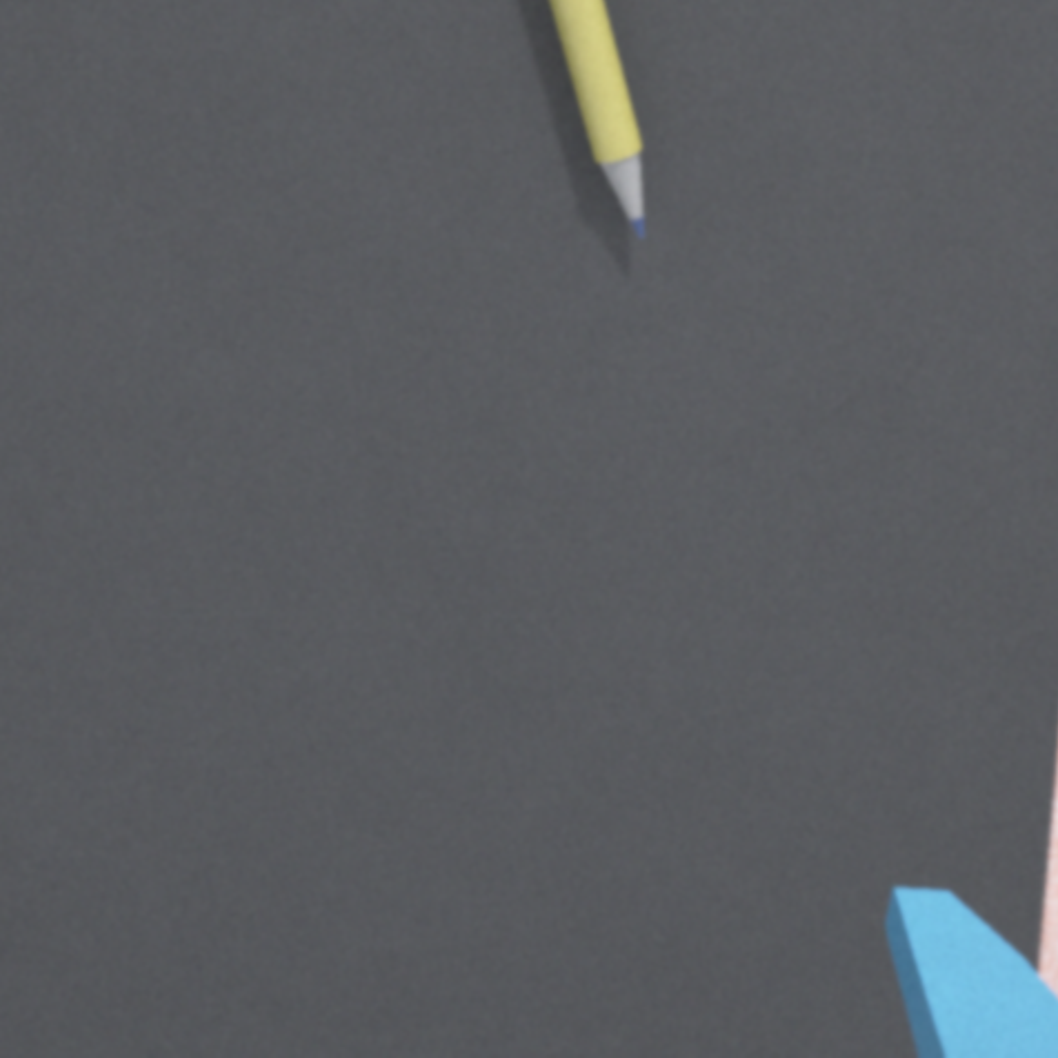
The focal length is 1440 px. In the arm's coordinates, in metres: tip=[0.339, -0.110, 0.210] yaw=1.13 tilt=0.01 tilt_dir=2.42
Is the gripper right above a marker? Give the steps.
Marker: at (601, 94)
Going straight down, the gripper lands at: (502, 193)
Error right in the picture: about 0.024 m
Error up in the picture: about 0.029 m
Picture right, in the arm's axes = (cos(yaw), sin(yaw)) = (cos(1.13), sin(1.13)) = (0.427, 0.904)
Picture up, in the arm's axes = (-sin(yaw), cos(yaw)) = (-0.904, 0.427)
Move = error right * picture right + error up * picture up = 0.024 * (0.427, 0.904) + 0.029 * (-0.904, 0.427) = (-0.016, 0.034) m
Target = tip + move = (0.339, -0.110) + (-0.016, 0.034) = (0.323, -0.076) m
Length of the move = sqrt((-0.016)^2 + 0.034^2) = 0.038 m
Lined up (within 0.02 m)? 0.038 >= 0.02, so no
